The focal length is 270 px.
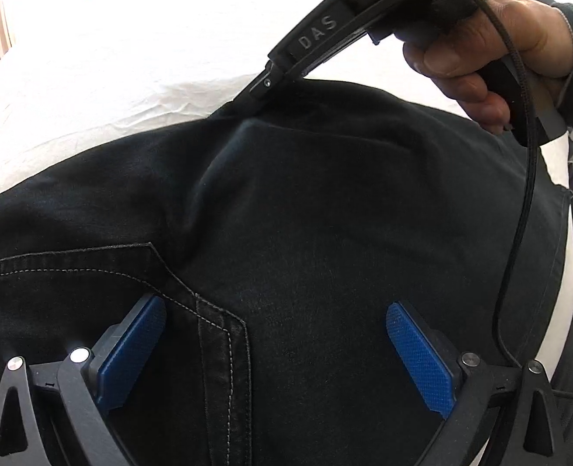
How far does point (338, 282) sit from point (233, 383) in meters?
0.066

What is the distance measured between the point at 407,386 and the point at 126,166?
18.3 cm

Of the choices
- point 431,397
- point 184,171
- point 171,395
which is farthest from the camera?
point 184,171

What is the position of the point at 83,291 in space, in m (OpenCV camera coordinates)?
(-0.094, 0.028, 0.097)

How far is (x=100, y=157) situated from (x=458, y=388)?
0.618 ft

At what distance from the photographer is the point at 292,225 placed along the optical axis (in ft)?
0.427

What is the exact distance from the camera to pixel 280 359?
10.7cm

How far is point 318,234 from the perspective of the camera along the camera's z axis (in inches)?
5.16

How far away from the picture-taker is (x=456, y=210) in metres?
0.154

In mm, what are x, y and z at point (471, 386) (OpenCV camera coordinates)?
(53, 44, 54)

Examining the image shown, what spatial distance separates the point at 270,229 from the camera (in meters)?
0.128

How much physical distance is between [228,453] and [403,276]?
4.77 inches

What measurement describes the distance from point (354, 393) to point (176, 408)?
0.259ft

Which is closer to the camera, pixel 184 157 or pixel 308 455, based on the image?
pixel 308 455

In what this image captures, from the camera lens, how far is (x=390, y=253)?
5.34 inches

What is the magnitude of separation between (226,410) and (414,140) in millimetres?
189

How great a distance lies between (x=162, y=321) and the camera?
0.104 metres

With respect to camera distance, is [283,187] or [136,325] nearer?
[136,325]

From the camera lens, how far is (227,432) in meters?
0.090

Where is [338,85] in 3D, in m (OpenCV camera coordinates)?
(0.035, -0.096, 0.157)

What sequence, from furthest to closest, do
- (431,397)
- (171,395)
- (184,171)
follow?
(184,171) → (171,395) → (431,397)

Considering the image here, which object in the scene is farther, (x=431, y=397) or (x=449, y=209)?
(x=449, y=209)

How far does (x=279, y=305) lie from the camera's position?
0.381 feet
